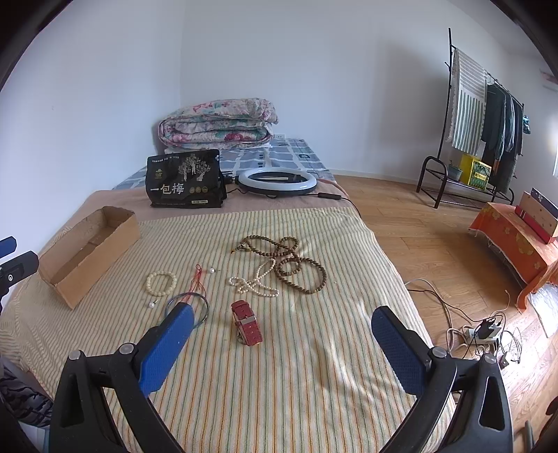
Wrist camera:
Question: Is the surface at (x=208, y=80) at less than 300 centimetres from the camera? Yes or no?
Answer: yes

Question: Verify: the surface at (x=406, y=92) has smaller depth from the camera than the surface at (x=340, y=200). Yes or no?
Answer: no

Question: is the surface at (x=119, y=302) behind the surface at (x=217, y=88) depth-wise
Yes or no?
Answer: no

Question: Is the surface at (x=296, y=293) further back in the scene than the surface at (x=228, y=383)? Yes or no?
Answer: yes

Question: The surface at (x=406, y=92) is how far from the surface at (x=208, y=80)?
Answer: about 169.9 centimetres

